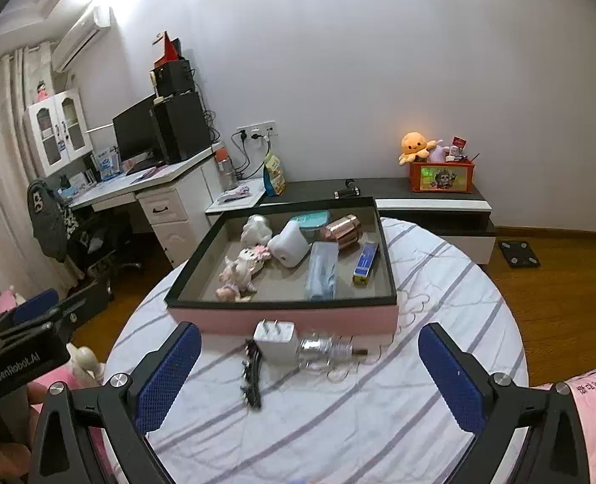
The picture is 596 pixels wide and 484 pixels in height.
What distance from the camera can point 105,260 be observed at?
5.330 ft

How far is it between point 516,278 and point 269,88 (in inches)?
68.22

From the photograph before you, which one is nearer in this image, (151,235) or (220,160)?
(220,160)

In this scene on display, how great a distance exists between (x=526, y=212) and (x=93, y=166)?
3.541m

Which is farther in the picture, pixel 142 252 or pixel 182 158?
pixel 142 252

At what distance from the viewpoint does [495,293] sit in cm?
26.7

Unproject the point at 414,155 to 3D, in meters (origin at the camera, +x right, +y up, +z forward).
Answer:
(0.555, 0.422, 1.118)

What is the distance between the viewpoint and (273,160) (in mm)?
1415

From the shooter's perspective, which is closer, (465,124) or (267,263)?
(267,263)

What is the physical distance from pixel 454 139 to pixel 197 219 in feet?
4.792

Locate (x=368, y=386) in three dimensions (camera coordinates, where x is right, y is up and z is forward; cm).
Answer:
(6.7, -14.0, 21.8)

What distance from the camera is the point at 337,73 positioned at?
44.90 inches

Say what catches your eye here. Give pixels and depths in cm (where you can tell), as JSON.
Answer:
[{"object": "boxy white charger plug", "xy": [276, 340], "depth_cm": 24.1}, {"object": "shiny copper cylinder", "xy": [344, 230], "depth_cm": 38.3}, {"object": "blue slim box", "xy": [366, 262], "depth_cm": 34.5}, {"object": "doll", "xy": [235, 279], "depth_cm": 34.1}, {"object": "faceted clear glass bottle", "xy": [328, 348]}, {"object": "soft plastic pouch", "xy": [322, 277], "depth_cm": 27.5}]

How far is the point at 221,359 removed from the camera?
0.276 m

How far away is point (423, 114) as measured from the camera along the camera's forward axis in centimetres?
114.5

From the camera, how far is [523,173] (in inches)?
43.30

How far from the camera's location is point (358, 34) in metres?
0.985

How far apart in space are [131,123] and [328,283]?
1830 millimetres
